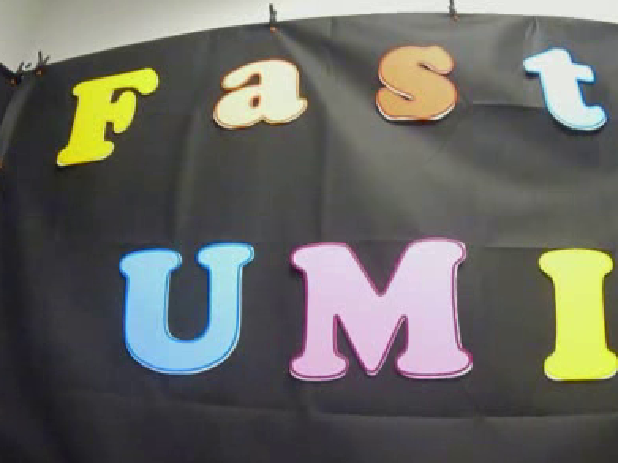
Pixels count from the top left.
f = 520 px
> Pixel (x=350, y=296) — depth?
39.8 in
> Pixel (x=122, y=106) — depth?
53.9 in
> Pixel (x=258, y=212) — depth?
44.5 in
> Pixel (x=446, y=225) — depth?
41.7 in
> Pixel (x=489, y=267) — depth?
39.5 in
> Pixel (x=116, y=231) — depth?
46.2 in
